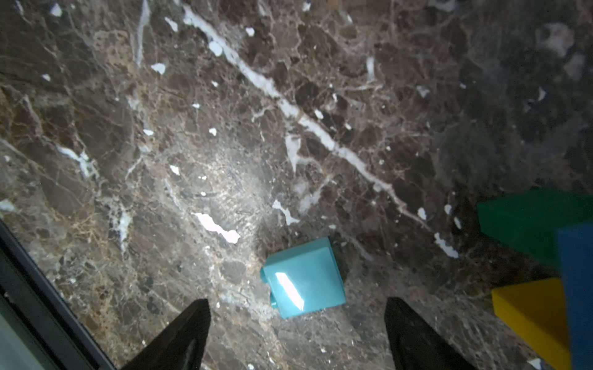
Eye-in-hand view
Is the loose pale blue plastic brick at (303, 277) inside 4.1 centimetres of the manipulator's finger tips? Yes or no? yes
